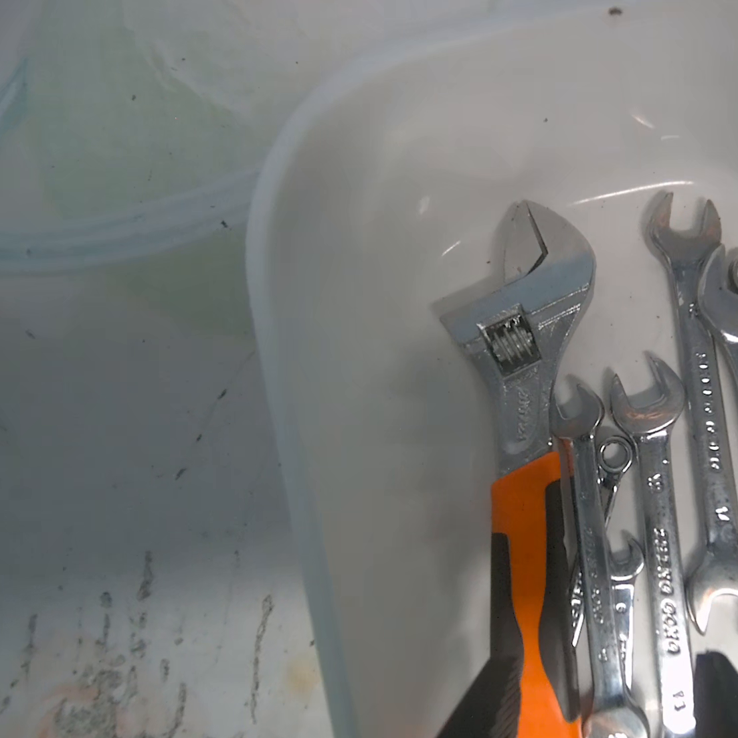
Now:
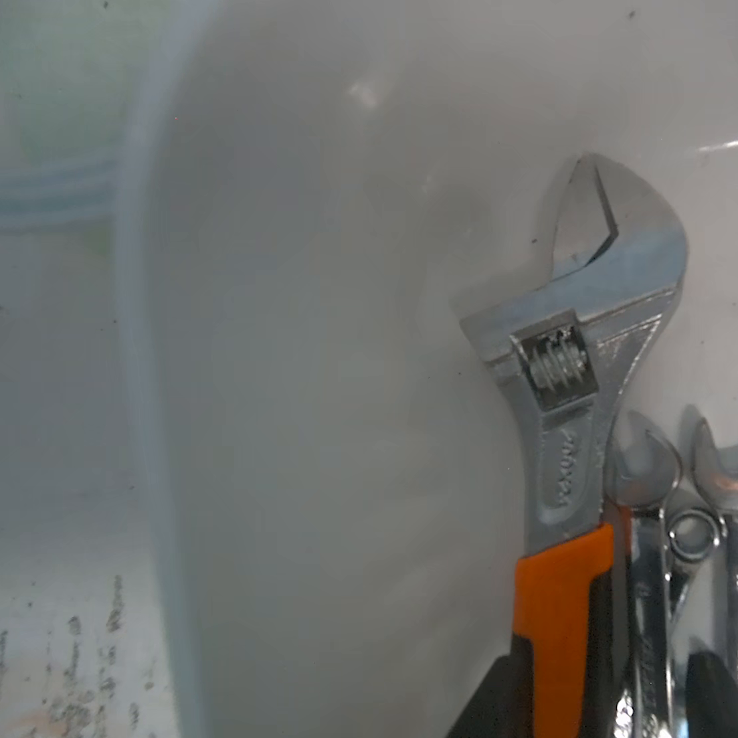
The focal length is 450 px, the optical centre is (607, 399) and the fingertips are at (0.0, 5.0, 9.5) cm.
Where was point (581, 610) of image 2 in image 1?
[540, 509]
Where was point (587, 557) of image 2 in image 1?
[541, 472]
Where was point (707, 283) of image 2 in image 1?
[611, 284]
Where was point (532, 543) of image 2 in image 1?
[501, 468]
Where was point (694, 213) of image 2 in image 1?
[598, 239]
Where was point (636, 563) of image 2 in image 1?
[576, 478]
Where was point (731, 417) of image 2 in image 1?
[635, 374]
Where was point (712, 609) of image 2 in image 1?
[635, 510]
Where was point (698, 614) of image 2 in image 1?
[625, 515]
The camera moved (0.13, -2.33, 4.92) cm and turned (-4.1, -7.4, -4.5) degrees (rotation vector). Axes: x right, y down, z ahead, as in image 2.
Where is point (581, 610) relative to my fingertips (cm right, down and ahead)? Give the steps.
In image 1: (540, 509)
Lens distortion: small
Corrected for the turn = (540, 509) rotated by (4.1, 7.4, 4.5) degrees = (592, 471)
Disparity in y = 471 - 610 = -139 px
Pixels from centre = 471 - 399 = 72 px
Depth = (focal length * move down - pixels from centre * move ahead) / disparity = (450 * (-2.33) - 72 * 4.92) / (-139) = (-1048.5 - 354.24) / (-139) = -1402.74 / (-139) = 10.1 cm
Right of the camera ~ -0.6 cm
Down from the camera ~ 4.4 cm
Offset = (right, down, depth) - fingertips = (-0.6, 4.4, 10.1) - (0.0, 5.0, 9.5) = (-0.6, -0.6, 0.6) cm
Would closing now pinch that exact spot? maybe
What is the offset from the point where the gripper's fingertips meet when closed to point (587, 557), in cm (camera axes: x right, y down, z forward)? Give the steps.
In image 1: (541, 472)
Lens distortion: small
Corrected for the turn = (541, 472) rotated by (4.1, 7.4, 4.5) degrees = (596, 436)
Disparity in y = 436 - 557 = -121 px
Pixels from centre = 436 - 399 = 37 px
Depth = (focal length * move down - pixels from centre * move ahead) / disparity = (450 * (-2.33) - 37 * 4.92) / (-121) = (-1048.5 - 182.04) / (-121) = -1230.54 / (-121) = 10.2 cm
Right of the camera ~ -0.4 cm
Down from the camera ~ 3.3 cm
Offset = (right, down, depth) - fingertips = (-0.4, 3.3, 10.2) - (0.0, 5.0, 9.5) = (-0.4, -1.7, 0.7) cm
Would closing now pinch that exact spot? maybe
